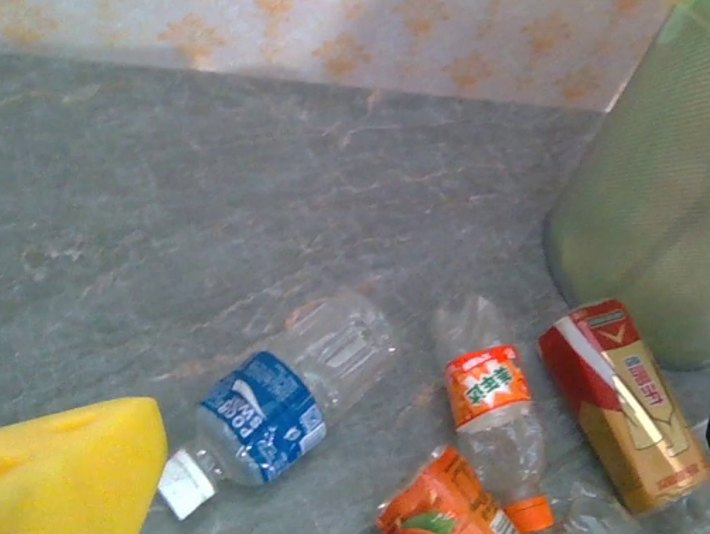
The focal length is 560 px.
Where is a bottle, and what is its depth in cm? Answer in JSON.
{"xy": [272, 408], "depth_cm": 31.4}
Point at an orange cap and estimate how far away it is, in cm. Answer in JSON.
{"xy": [529, 514], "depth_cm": 34.2}
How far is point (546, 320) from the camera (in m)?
0.49
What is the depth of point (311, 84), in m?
0.59
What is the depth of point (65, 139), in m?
0.46
